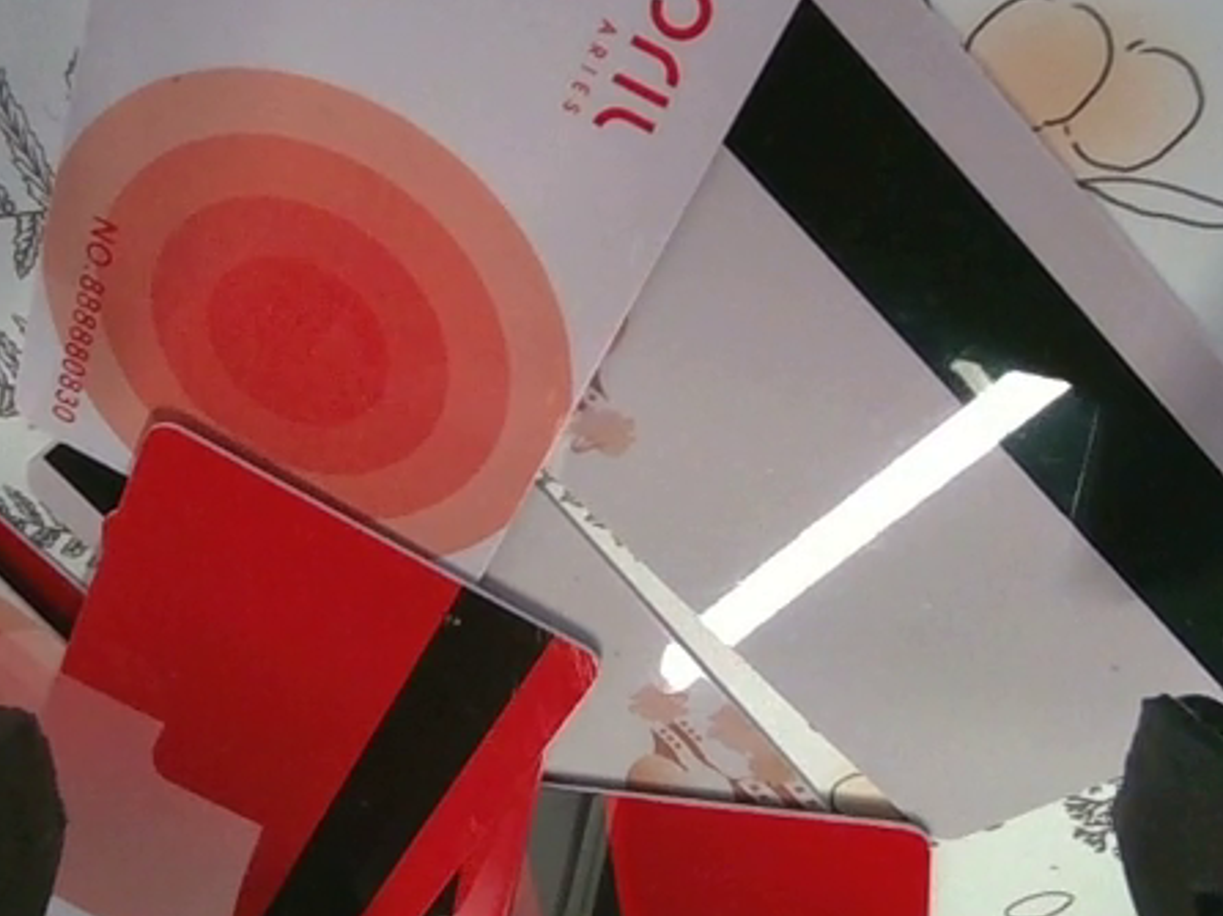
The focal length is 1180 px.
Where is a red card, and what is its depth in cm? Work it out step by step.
Pixel: (355, 695)
Endpoints: (73, 633), (480, 854)
Apparent size = sqrt((480 - 73)^2 + (854 - 633)^2) = 463 px
True size: about 5.5 cm
Depth = focal length * true size / apparent size = 1180 * 5.5 / 463 = 14.0 cm
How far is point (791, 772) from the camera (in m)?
0.13
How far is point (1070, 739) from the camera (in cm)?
11.6
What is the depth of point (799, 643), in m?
0.12
